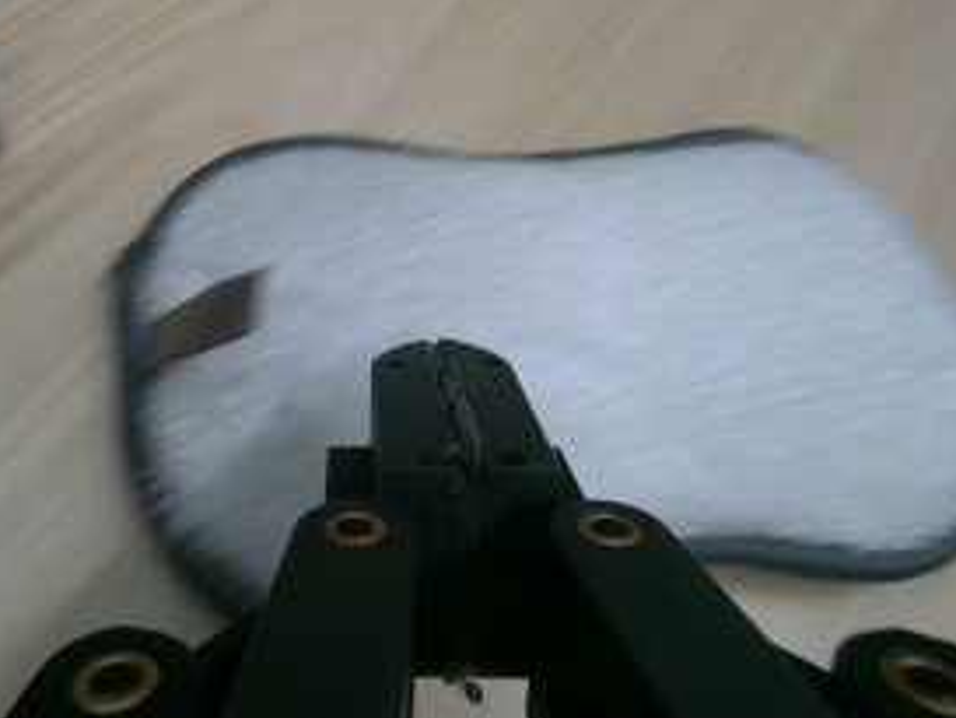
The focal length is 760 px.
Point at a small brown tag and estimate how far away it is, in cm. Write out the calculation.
Location: (204, 316)
Endpoints: (140, 354), (259, 294)
Apparent span = sqrt((259 - 140)**2 + (354 - 294)**2) = 133 px
Real span ~ 2.5 cm
Depth = focal length * real span / apparent span = 760 * 2.5 / 133 = 14.3 cm
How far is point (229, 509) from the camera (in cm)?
13.2
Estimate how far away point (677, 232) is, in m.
0.168
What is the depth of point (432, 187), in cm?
16.5
